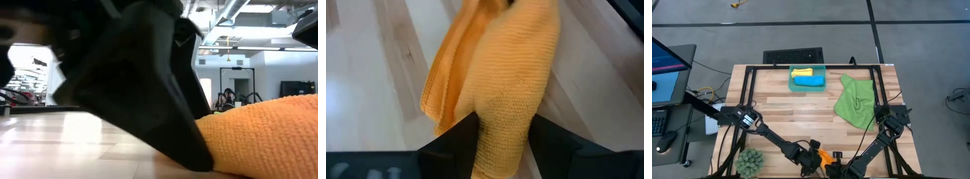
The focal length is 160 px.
The z-distance from the camera to the roll located at (500,74) is 0.10 m.
The alignment correction needed for the roll located at (500,74) in the gripper frame is 0.00 m to the left and 0.03 m up.
